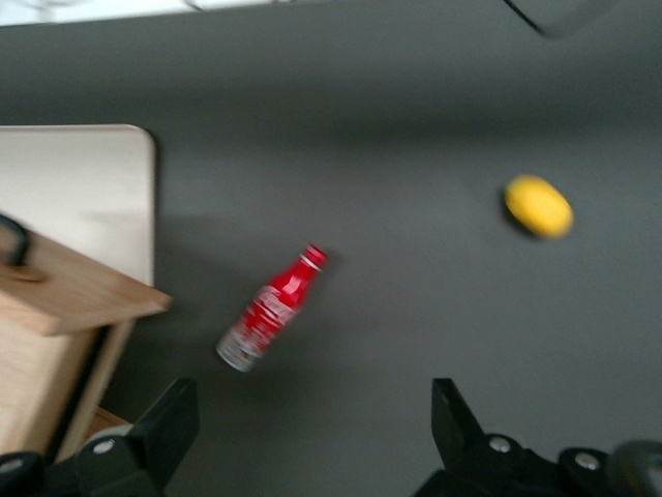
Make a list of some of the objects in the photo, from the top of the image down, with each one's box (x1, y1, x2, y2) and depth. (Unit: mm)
- white board: [0, 125, 155, 285], 569 mm
- yellow lemon: [505, 175, 573, 238], 485 mm
- red coca-cola bottle: [216, 245, 327, 372], 525 mm

